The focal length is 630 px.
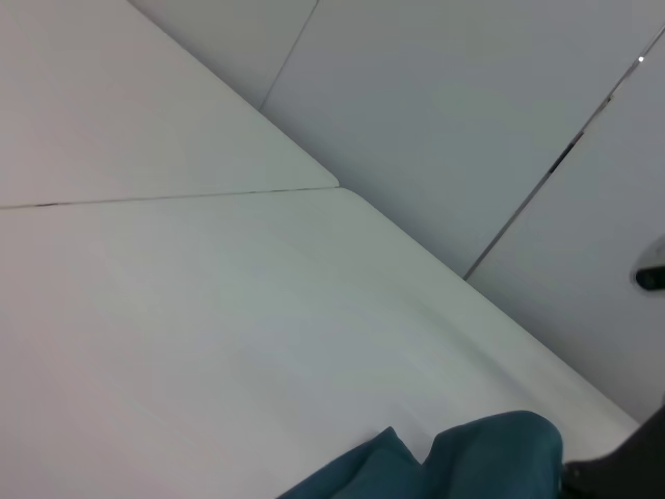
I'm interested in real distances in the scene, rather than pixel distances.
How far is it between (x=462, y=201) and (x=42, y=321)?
22.74 inches

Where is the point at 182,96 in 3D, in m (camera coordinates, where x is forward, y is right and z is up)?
(0.796, -0.179, 0.197)

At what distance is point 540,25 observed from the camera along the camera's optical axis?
73.4 cm

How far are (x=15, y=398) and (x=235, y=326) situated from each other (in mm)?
167

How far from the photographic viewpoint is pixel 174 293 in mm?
441

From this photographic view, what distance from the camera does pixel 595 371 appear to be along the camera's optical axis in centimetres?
76.3

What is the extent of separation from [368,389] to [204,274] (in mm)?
151

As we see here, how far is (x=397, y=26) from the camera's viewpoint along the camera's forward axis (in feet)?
2.69

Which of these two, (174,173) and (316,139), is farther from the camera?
(316,139)

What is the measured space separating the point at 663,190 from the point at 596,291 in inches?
5.29

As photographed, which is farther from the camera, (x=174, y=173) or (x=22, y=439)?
(x=174, y=173)

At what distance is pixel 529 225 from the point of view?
77.7cm

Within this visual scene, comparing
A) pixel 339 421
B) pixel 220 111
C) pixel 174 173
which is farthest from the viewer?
pixel 220 111

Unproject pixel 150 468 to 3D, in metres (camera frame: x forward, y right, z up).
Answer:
(0.312, -0.086, -0.105)

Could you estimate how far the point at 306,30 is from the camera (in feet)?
2.91

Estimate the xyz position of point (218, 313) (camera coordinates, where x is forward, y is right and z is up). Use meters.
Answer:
(0.451, -0.076, -0.043)

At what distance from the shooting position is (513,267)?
79.4cm

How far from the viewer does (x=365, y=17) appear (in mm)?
839

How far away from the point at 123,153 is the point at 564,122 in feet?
1.61

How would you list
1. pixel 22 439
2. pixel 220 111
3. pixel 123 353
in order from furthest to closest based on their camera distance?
pixel 220 111, pixel 123 353, pixel 22 439

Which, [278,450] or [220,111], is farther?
[220,111]

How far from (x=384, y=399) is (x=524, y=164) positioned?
16.33 inches

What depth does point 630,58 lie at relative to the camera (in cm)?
69.5
